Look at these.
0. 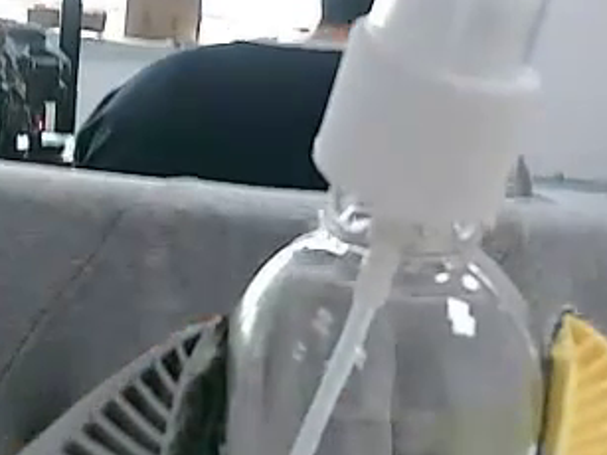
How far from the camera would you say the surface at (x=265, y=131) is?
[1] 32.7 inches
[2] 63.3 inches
1
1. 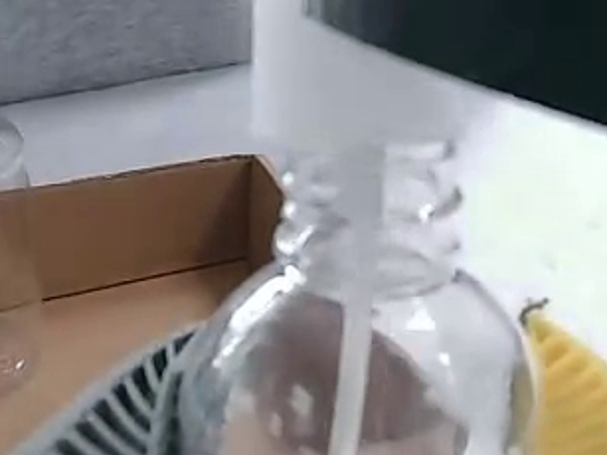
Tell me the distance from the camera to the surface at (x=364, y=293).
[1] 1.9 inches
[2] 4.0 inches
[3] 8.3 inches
2
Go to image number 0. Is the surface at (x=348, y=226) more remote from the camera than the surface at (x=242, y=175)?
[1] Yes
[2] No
2
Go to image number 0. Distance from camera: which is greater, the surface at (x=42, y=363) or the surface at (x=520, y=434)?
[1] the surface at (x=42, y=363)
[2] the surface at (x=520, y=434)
1
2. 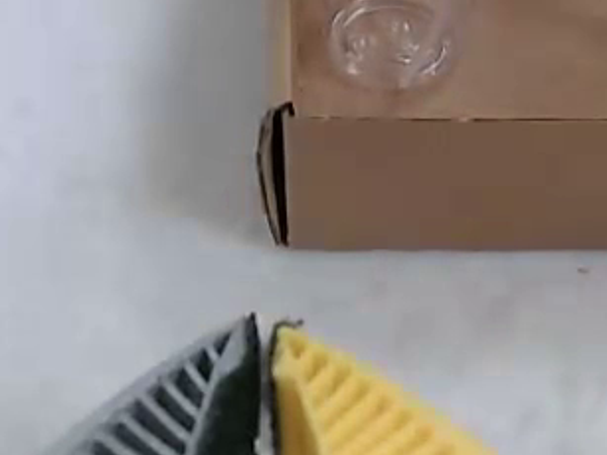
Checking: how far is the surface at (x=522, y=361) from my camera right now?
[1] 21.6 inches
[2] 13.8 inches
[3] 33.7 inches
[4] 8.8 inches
4
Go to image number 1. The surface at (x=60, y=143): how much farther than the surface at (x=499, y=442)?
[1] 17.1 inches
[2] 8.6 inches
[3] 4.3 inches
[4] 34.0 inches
1
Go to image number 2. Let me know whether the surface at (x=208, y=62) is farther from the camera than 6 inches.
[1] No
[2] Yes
2
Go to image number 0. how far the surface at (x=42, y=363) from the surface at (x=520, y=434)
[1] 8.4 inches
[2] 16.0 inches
2
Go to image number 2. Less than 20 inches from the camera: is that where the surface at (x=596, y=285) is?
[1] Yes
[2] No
1
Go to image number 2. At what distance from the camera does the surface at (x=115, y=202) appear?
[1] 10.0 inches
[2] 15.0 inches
1
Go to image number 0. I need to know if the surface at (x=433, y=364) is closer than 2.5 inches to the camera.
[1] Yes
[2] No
2
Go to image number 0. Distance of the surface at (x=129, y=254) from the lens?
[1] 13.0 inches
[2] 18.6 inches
2
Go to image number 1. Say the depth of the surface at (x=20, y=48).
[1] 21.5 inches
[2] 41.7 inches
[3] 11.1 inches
1
